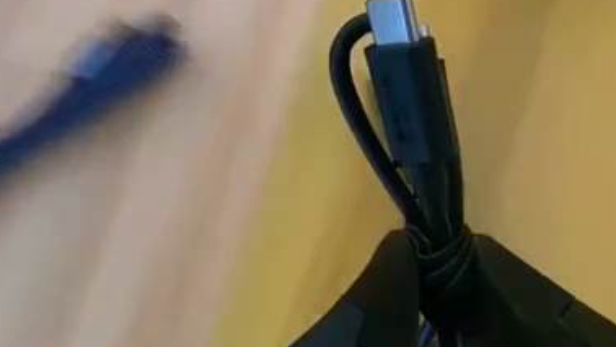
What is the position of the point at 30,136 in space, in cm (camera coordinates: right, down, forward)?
(-10.4, -1.4, 22.0)

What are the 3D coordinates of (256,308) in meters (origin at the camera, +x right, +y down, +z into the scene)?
(-0.018, 0.051, 0.205)

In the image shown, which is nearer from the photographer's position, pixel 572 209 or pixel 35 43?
pixel 572 209

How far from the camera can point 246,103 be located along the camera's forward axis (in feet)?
0.705

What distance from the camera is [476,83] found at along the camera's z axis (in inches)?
7.99

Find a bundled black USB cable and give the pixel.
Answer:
(409, 116)

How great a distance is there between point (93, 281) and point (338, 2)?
0.144 meters

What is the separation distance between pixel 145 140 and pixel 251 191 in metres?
0.046

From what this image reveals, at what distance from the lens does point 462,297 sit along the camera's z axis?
0.298 ft

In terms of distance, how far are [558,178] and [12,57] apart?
0.222m

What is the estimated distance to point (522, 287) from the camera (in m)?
0.075

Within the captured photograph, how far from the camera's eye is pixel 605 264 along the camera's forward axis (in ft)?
0.617

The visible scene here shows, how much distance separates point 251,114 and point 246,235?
0.047 metres

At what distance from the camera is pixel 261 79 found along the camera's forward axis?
0.215 metres

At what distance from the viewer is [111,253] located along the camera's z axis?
215 mm

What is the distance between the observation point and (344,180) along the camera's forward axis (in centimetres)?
20.5

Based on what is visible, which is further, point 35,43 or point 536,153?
point 35,43

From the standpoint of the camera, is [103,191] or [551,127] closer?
[551,127]
